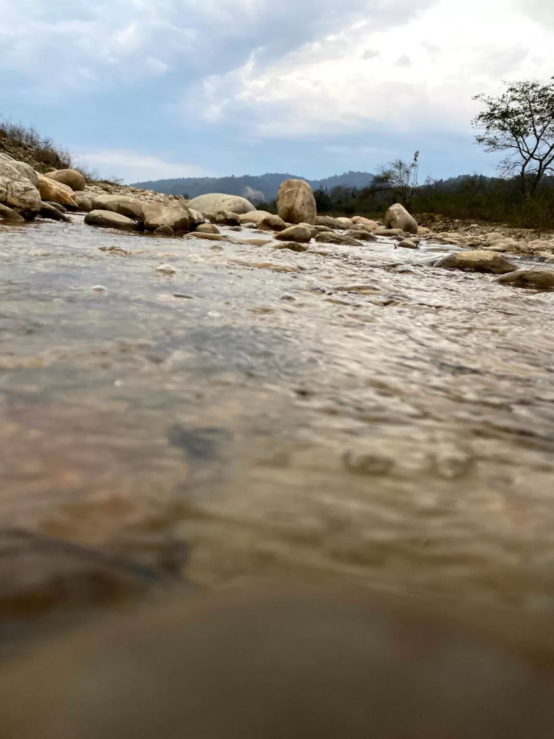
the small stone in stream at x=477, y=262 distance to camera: 2.94m
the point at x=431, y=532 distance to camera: 1.32m
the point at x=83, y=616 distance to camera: 1.25m
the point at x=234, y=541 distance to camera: 1.30m
